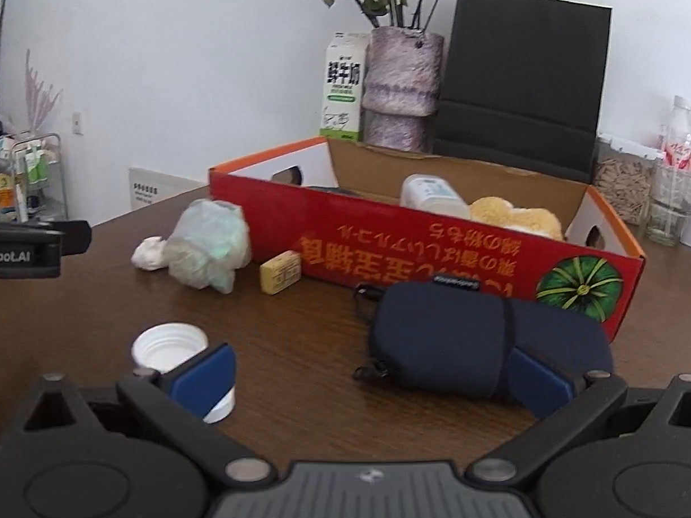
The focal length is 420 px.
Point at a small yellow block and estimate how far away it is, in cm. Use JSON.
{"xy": [280, 271], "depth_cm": 29.1}
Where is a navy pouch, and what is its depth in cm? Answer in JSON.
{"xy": [462, 339], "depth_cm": 20.8}
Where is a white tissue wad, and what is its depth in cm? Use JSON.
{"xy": [149, 253], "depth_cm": 29.5}
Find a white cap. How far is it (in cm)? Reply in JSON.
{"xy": [168, 345], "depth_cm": 20.3}
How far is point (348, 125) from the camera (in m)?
0.739
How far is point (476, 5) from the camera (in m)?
0.573
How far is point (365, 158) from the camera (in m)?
0.506
